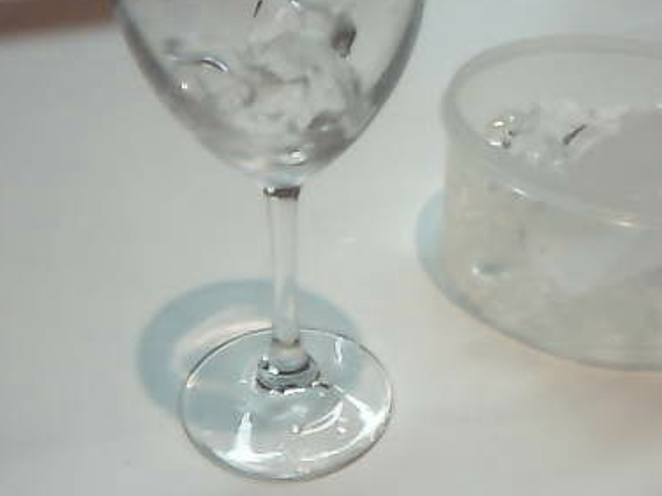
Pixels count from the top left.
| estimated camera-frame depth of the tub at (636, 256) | 26.8 cm |
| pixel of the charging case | not in view |
